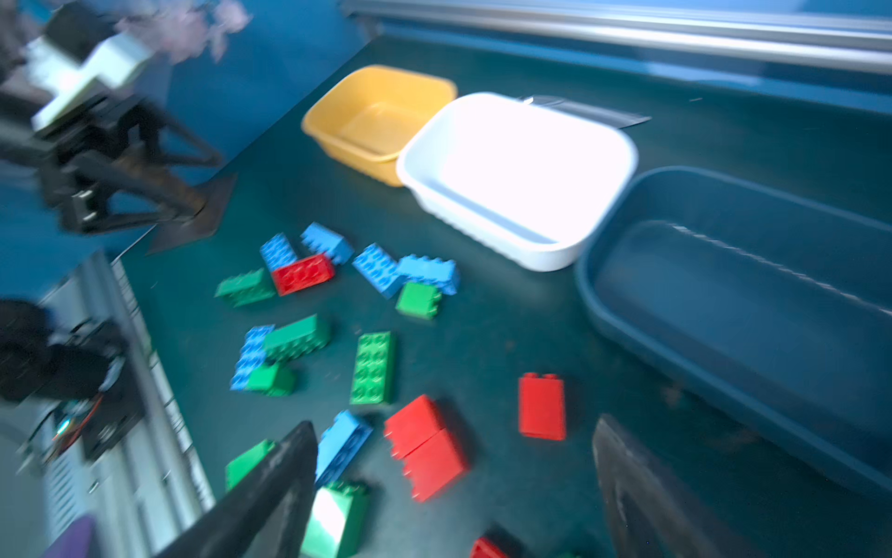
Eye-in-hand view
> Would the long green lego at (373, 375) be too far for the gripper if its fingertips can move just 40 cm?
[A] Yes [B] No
B
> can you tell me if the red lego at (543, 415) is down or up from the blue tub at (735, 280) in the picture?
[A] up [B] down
B
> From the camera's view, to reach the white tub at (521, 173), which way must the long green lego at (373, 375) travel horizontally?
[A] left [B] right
B
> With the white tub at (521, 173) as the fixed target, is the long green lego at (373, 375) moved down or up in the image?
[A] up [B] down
A
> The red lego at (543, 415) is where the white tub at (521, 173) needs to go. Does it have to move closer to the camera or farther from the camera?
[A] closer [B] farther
A
